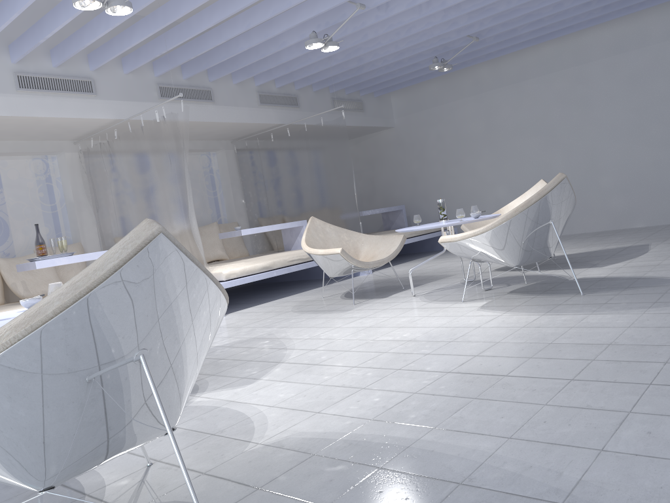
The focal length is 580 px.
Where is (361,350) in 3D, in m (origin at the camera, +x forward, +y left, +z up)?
(3.04, -0.14, -0.52)

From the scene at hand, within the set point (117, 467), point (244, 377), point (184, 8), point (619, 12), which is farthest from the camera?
point (619, 12)

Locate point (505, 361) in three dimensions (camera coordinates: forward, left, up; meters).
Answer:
(2.41, -0.71, -0.46)

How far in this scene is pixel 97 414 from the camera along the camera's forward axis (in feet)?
4.16

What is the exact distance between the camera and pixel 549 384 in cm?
205

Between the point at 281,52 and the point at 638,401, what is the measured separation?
5402mm

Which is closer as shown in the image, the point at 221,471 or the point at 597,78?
the point at 221,471

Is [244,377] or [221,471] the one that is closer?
[221,471]

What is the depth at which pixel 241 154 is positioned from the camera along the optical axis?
7.89 m

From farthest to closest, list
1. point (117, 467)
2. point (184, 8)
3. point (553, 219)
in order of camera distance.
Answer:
point (184, 8) → point (553, 219) → point (117, 467)

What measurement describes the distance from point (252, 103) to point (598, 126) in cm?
435

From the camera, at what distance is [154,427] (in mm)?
1448

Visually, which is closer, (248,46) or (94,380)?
(94,380)

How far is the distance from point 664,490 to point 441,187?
7.85 meters

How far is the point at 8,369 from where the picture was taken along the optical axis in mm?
1089

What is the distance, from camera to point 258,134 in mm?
7884

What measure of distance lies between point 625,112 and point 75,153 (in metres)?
6.48

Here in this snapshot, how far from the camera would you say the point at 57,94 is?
5243 mm

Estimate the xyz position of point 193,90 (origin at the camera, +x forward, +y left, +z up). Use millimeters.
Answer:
(6347, 1550, 1757)

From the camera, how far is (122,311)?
1.19 metres

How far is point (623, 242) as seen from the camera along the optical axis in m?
5.93

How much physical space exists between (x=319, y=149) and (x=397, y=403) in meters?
5.19

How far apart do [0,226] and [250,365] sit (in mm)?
4153
